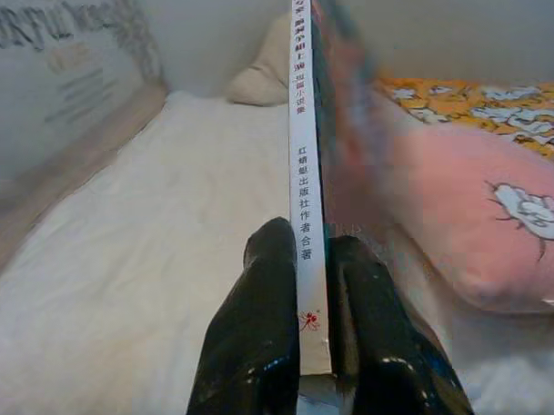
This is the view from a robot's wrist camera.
So which is further, the spot at column 91, row 21 or the spot at column 323, row 323? -> The spot at column 91, row 21
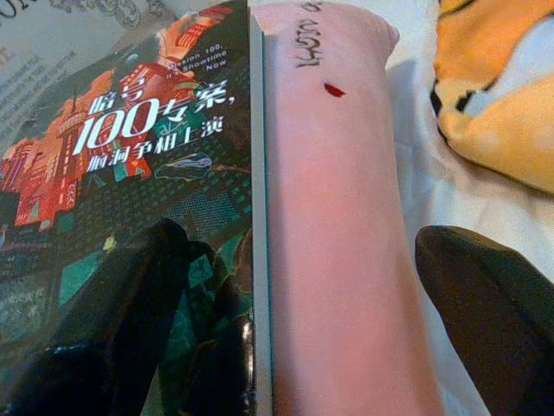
So which is further, the spot at column 105, row 243 or the spot at column 446, row 236? -> The spot at column 105, row 243
